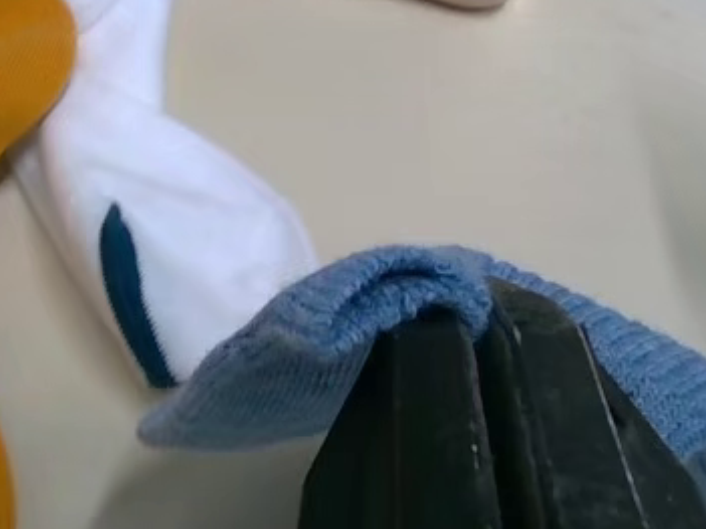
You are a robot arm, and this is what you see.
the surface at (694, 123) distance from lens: 31.0 cm
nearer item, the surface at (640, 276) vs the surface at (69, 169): The surface at (69, 169)
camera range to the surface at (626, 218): 25.6 cm
